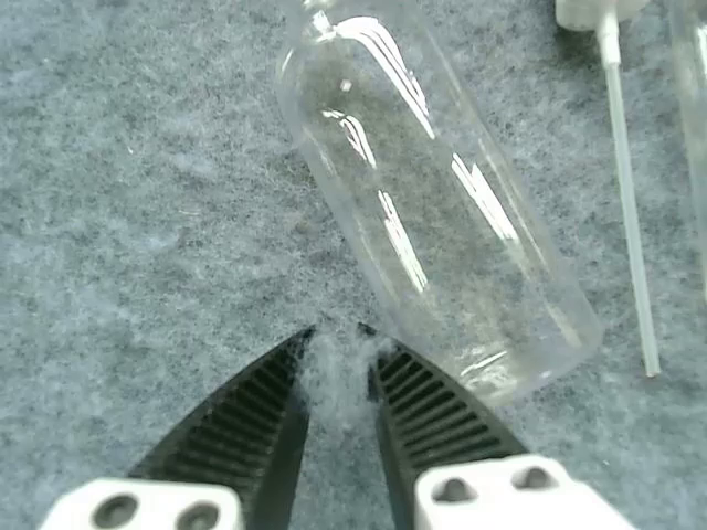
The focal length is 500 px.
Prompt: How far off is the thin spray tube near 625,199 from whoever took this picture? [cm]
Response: 13.8 centimetres

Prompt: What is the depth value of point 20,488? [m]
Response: 0.139 metres

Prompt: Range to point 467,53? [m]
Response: 0.144 metres

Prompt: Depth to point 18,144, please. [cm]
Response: 15.0 centimetres

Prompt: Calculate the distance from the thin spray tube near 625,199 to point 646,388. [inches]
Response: 2.0 inches

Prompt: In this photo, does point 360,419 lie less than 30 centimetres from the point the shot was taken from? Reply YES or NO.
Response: YES

